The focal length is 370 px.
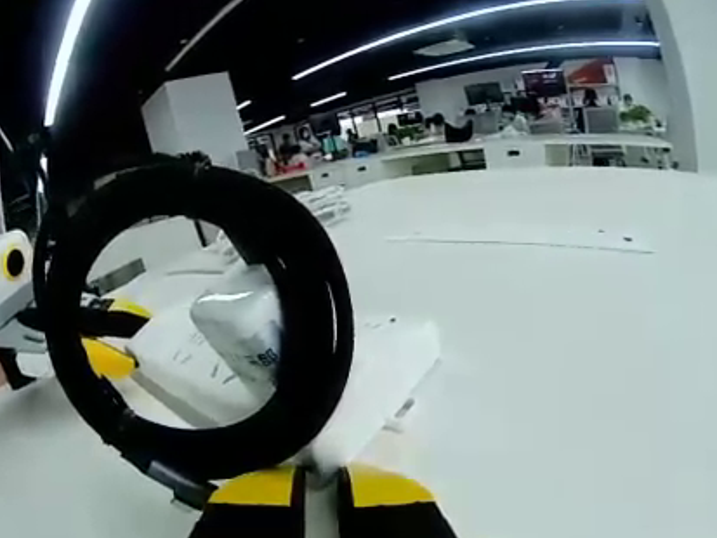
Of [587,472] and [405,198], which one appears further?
[405,198]

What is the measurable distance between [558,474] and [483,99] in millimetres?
5950

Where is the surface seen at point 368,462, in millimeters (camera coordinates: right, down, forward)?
(5, 73, 125)

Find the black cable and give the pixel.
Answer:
[320, 306]

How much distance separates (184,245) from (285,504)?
87.64 inches

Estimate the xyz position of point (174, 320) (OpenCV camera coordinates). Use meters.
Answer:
(-0.128, 0.034, 0.232)

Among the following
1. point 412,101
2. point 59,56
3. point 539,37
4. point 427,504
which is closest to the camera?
point 427,504

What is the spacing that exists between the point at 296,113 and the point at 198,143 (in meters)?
1.70

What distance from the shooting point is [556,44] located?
4.14 metres

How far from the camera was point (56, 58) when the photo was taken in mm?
2101

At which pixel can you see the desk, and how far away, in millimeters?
(603, 382), 131 millimeters

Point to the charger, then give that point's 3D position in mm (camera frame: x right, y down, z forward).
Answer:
(240,330), at (-33, 17, 97)

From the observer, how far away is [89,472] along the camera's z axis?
13.1 centimetres

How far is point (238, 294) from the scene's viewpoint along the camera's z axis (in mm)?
103

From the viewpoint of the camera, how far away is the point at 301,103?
5.55 meters

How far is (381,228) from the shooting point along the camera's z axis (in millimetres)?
472

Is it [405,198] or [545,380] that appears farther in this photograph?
[405,198]

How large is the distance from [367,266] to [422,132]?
16.281 ft

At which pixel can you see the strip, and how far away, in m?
(367, 379), 0.138 m

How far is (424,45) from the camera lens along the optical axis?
504.4 cm

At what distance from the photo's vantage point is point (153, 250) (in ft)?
6.17
